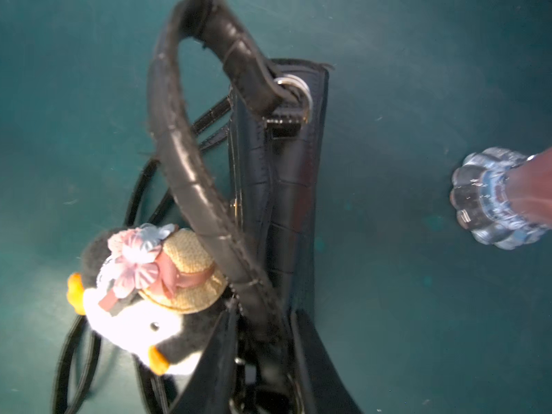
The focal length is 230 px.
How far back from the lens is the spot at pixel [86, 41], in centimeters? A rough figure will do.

Relative to the camera, the spot at pixel [86, 41] sits at a depth of 24 cm.

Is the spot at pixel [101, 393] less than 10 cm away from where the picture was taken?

no

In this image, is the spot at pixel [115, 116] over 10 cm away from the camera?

yes

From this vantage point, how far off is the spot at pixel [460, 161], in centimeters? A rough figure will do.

From the viewpoint of this photo, the spot at pixel [460, 161] is 26 cm away.

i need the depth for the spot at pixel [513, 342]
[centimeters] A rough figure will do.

In camera coordinates, the spot at pixel [513, 342] has a depth of 25 cm.

